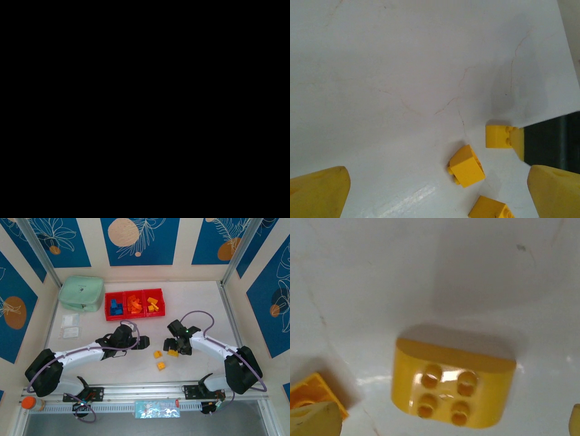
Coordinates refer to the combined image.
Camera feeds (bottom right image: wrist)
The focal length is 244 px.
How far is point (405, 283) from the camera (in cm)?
12.0
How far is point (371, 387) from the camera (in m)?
0.140
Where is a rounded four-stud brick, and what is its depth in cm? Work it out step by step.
Location: (454, 384)
Endpoints: (393, 374), (507, 397)
Apparent span = sqrt((507 - 393)^2 + (397 - 374)^2) = 116 px
True span: about 5.8 cm
Depth = focal length * true span / apparent span = 244 * 5.8 / 116 = 12.2 cm
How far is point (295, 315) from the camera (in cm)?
13.2
